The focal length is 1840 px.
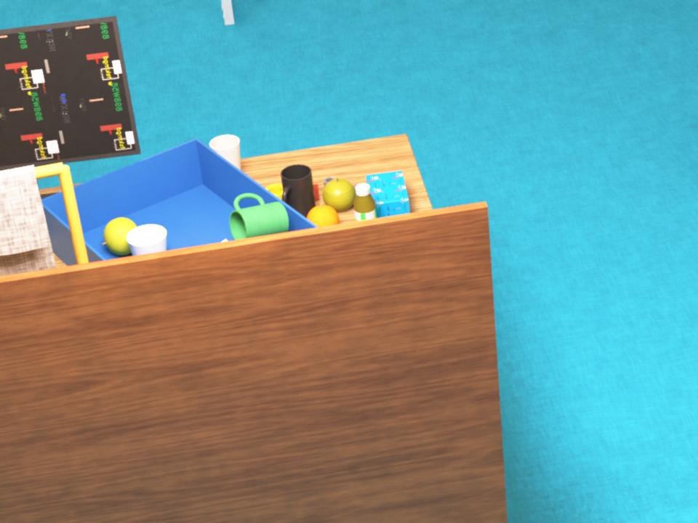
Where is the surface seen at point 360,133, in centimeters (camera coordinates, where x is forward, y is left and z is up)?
(561.0, -3.4, 39.2)

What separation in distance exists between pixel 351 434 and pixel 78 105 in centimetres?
103.0

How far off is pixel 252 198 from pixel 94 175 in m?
1.663

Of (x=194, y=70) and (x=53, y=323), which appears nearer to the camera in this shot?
(x=53, y=323)

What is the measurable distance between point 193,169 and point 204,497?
3.027 feet

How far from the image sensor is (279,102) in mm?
5826

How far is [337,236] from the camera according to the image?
325.1 cm

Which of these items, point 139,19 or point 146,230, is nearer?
point 146,230

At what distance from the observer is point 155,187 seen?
13.535 ft

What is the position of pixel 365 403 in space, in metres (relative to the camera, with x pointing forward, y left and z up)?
(3.457, -0.031, -0.268)

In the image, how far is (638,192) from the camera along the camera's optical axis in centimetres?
517.1

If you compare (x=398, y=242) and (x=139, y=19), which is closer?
(x=398, y=242)

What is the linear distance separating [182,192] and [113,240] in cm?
29.9

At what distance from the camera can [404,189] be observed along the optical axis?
13.048 ft

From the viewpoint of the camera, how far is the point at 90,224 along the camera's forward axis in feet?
13.344

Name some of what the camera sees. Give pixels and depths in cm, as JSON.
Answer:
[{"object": "box", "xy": [389, 193], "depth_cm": 397.0}]

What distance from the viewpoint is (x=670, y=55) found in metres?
5.843

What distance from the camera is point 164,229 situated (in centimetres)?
388.6
